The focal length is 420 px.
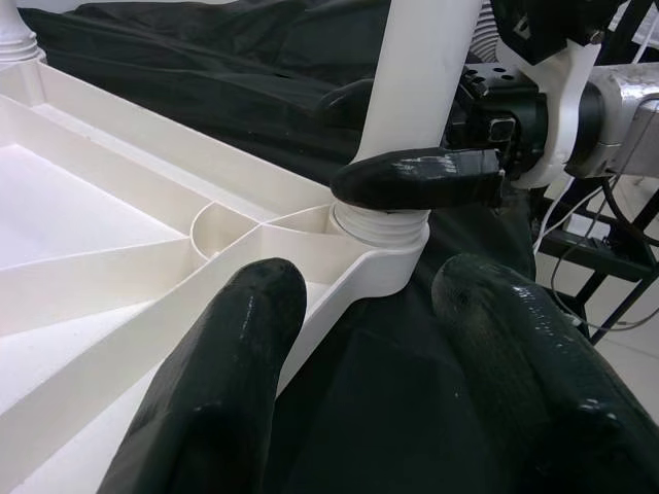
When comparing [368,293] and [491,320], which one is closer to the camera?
[491,320]

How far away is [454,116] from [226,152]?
153 mm

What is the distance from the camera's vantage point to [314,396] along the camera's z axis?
215 millimetres

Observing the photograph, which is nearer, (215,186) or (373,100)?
(373,100)

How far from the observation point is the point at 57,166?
293mm

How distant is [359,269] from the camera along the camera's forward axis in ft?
0.759

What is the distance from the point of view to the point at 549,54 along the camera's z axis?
0.186 metres

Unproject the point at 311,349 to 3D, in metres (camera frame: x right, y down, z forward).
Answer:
(-0.011, 0.053, 0.219)

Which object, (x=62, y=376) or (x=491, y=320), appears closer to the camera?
(x=491, y=320)

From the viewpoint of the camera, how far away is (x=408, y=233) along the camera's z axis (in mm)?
235

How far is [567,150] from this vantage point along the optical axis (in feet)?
0.664

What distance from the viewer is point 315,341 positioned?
8.57 inches

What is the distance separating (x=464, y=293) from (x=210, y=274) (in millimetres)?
129

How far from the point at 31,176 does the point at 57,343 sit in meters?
0.156

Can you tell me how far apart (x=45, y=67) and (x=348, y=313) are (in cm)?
31.6

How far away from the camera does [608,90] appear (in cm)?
21.4

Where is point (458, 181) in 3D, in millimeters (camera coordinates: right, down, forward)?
(58, -30, 195)

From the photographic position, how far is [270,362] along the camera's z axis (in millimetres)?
70

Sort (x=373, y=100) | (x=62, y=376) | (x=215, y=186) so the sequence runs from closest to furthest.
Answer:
(x=62, y=376), (x=373, y=100), (x=215, y=186)

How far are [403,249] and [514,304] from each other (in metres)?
0.171

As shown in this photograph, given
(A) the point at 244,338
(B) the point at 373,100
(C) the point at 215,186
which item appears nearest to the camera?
(A) the point at 244,338

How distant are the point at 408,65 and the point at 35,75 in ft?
1.078

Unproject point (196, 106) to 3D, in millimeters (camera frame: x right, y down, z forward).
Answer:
(-158, -161, 484)
